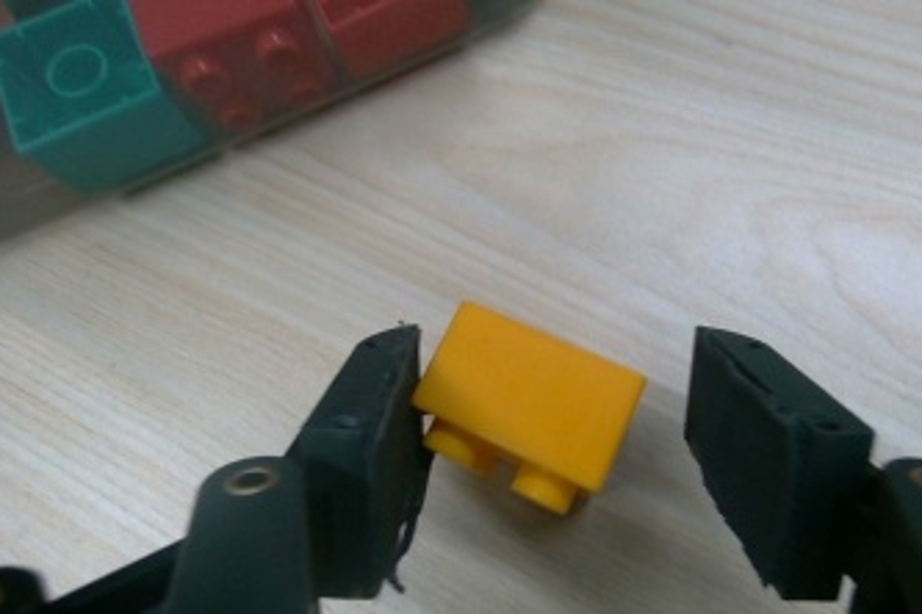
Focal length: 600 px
**To help a person at the camera spot the orange toy brick seen at (x=530, y=402), should I tell them it's right or left of the teal cube block seen at (x=98, y=123)?**
right

**Suppose the image is a map with north at the top. Is the teal cube block seen at (x=98, y=123) north of the orange toy brick seen at (x=530, y=402)?**
yes

**If this shot were displayed mirrored, like a selfie preview, is the teal cube block seen at (x=98, y=123) on the right or left of the orange toy brick seen at (x=530, y=402)?**
right

**If the only one of the orange toy brick seen at (x=530, y=402) and the teal cube block seen at (x=98, y=123) left unmoved is the one nearest the lens, is the orange toy brick seen at (x=530, y=402) left unmoved?**
yes

